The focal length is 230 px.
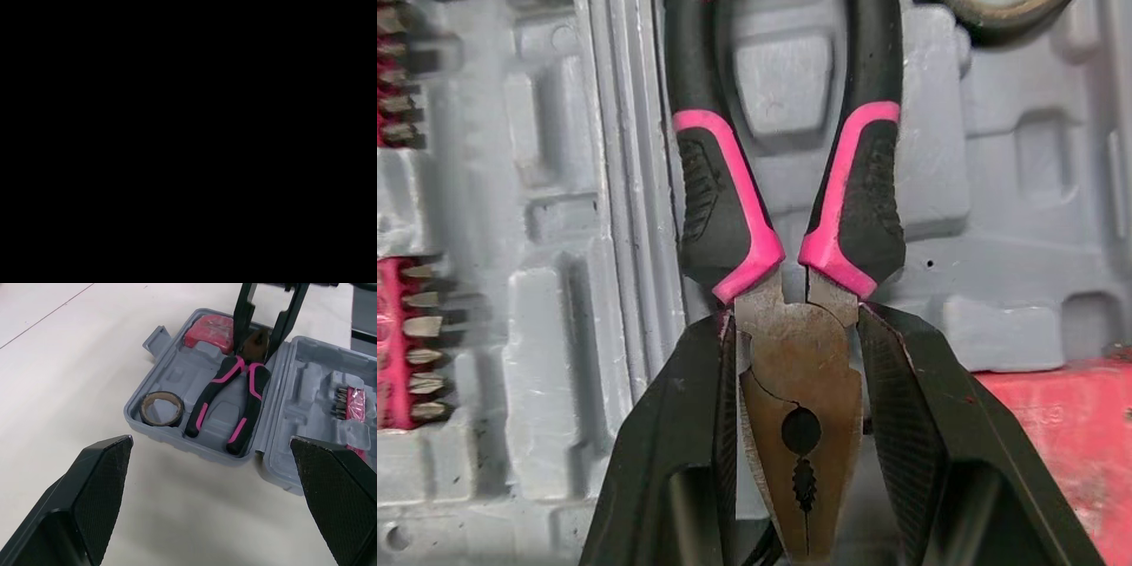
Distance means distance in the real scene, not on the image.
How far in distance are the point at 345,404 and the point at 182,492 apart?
0.19 meters

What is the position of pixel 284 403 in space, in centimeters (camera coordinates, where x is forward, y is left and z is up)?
(22.4, -9.4, 2.0)

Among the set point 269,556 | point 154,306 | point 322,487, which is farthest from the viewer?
point 154,306

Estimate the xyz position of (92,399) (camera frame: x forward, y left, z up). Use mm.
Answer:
(233, 97, 24)

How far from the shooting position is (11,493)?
17.7cm

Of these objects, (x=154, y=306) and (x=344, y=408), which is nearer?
(x=344, y=408)

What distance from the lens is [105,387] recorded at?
9.56 inches

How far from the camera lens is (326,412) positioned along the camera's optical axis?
0.23m

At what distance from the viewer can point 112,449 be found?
8.1cm

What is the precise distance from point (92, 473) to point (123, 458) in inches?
1.07

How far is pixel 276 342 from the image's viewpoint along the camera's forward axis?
0.22 metres

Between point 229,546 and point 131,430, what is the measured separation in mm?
126

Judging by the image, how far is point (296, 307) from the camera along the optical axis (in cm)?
20.6

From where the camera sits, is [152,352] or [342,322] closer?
[152,352]

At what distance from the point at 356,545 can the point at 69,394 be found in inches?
9.80

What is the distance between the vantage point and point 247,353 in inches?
9.50

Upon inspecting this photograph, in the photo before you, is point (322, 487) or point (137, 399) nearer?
point (322, 487)

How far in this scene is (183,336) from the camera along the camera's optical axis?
0.929ft

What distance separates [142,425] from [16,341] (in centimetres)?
21.3

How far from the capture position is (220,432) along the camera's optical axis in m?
0.21

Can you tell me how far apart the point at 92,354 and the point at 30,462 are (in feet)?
0.46

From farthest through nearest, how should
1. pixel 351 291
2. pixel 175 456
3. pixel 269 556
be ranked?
pixel 351 291
pixel 175 456
pixel 269 556

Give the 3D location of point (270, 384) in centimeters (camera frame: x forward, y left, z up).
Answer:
(24.0, -8.6, 4.1)
